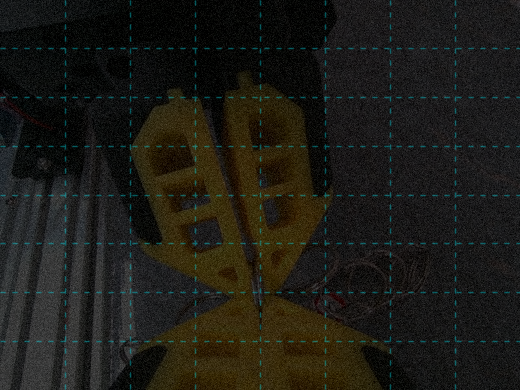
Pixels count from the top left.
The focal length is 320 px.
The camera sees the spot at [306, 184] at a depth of 9.2 cm.
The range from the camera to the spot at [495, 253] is 30.7 cm.
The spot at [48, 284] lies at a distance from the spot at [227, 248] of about 27.7 cm.
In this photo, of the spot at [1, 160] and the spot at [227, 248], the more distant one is the spot at [1, 160].
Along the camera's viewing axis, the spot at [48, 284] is 28.5 cm out.
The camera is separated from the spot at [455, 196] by 34.3 cm.
